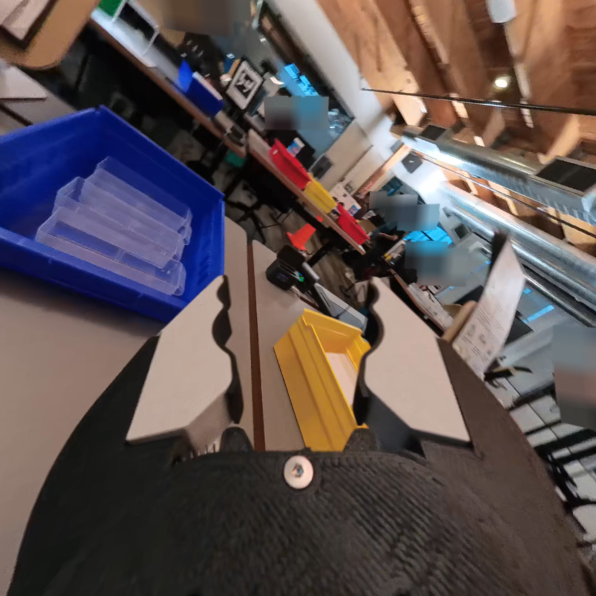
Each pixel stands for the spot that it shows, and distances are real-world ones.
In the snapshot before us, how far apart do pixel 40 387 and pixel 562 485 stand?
3.21m

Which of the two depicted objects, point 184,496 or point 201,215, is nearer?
point 184,496

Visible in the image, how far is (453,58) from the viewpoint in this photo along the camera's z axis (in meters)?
3.42

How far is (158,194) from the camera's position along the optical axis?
18.03 inches

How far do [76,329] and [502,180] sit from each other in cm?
480.1

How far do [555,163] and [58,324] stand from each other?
4377 mm

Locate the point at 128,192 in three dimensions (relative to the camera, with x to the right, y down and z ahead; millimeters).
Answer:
(-270, -168, 399)

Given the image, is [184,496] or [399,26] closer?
[184,496]

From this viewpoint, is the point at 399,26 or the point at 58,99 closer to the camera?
the point at 58,99

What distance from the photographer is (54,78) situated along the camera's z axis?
1.75 meters

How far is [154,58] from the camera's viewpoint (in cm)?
142.9

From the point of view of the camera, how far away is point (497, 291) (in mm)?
724

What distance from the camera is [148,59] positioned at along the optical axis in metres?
1.31

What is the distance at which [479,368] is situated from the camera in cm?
79.1

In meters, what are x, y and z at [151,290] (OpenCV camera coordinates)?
(-0.165, -0.009, 0.282)

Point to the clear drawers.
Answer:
(122, 219)

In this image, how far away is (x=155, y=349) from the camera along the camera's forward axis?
3.27 inches

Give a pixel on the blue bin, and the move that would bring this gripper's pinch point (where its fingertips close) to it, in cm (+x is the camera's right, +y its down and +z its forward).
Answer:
(106, 138), offset (-30.2, -23.6, 24.1)

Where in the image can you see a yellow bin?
[316, 371]

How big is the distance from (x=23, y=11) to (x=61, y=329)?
399mm
